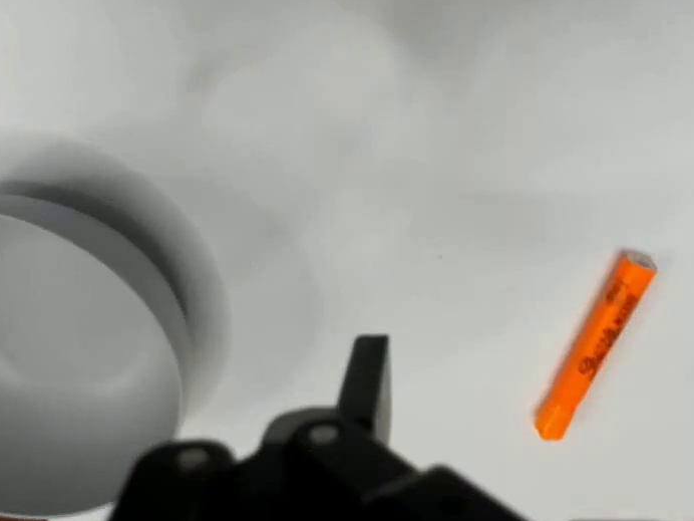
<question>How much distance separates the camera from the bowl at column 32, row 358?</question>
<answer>17.1 in.</answer>
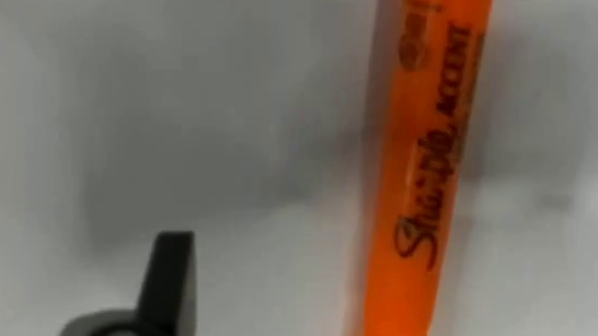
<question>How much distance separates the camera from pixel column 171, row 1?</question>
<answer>6.5 in.</answer>
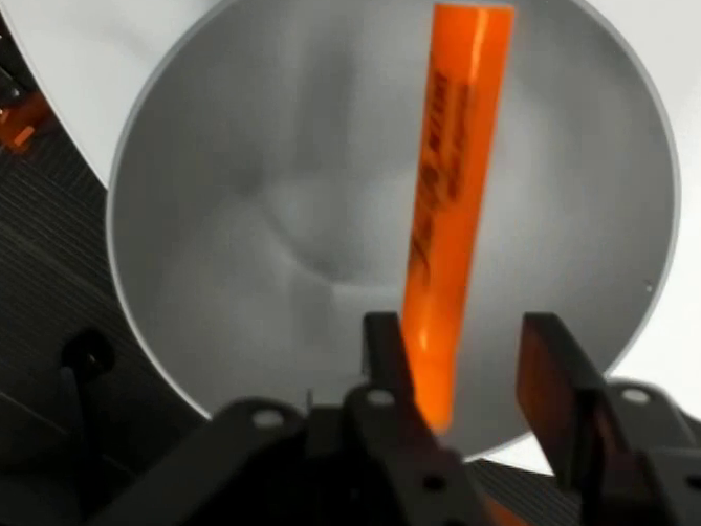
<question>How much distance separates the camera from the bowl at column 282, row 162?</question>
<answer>11.2 in.</answer>
